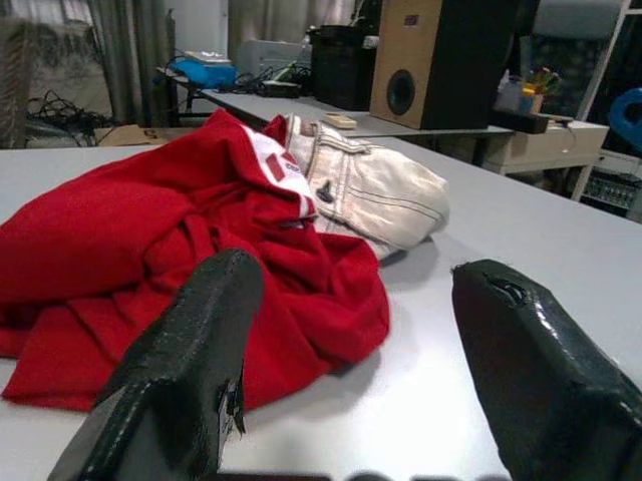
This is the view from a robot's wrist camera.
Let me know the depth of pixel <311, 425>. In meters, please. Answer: Looks like 0.219 m.
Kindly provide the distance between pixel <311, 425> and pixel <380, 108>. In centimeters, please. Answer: approx 106.6 cm
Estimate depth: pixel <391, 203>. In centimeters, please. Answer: Maybe 35.8 cm.
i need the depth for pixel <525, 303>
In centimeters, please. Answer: Looks like 7.4 cm.
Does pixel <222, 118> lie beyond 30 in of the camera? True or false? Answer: False.
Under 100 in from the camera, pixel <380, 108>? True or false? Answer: True.
